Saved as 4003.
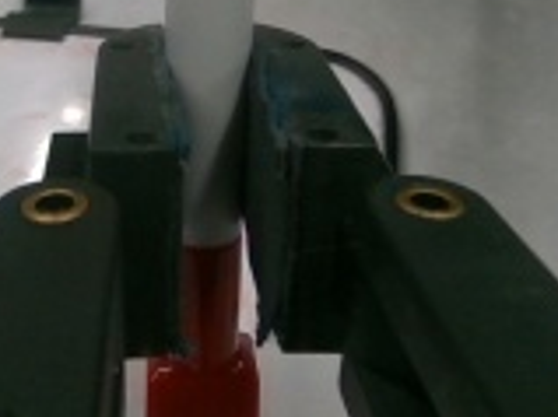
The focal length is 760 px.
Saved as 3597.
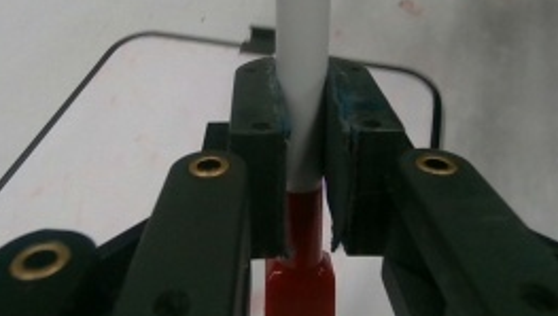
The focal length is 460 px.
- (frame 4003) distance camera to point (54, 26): 7.1 in
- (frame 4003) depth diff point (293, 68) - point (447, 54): -4.2 in
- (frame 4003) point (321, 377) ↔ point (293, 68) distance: 2.8 in
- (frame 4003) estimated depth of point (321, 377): 5.4 in
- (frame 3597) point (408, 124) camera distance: 7.5 in
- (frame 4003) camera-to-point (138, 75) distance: 3.1 in
